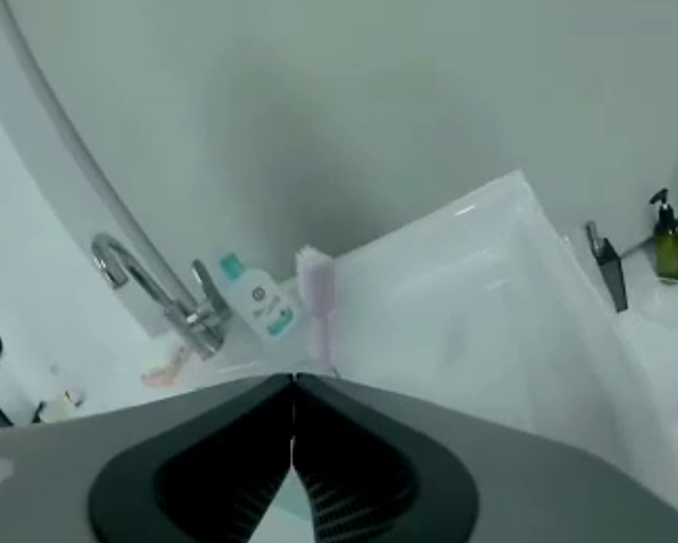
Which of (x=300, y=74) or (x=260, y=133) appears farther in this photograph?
(x=260, y=133)

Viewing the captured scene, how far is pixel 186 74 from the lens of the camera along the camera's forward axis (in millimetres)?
482

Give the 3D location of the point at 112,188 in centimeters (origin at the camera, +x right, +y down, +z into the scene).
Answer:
(-57.5, -20.1, 66.8)

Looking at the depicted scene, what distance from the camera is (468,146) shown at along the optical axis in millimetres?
477

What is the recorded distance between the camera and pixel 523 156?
1.542 ft

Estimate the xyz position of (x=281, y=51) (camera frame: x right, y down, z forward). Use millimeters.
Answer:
(-88, -359, 438)

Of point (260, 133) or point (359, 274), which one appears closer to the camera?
point (359, 274)

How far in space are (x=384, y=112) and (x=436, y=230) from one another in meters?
0.242

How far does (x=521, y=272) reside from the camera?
0.970ft

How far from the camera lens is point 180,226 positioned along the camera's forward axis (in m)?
0.681

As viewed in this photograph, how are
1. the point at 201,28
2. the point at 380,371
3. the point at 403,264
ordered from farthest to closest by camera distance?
the point at 201,28
the point at 403,264
the point at 380,371

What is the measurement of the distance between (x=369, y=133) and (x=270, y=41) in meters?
0.229

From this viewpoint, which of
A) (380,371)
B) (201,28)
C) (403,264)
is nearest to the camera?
(380,371)

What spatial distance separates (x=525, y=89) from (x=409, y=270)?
341mm

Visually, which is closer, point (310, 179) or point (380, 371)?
point (380, 371)

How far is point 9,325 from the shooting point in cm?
106.5

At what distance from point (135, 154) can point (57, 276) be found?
1.423 ft

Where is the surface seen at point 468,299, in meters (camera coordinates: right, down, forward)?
(0.134, 0.031, 0.324)

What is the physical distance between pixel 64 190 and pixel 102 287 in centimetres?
25.4

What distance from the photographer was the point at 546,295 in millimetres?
262

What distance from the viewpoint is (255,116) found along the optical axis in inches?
20.01

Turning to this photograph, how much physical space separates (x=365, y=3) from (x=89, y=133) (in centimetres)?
70.4

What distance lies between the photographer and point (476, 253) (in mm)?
341
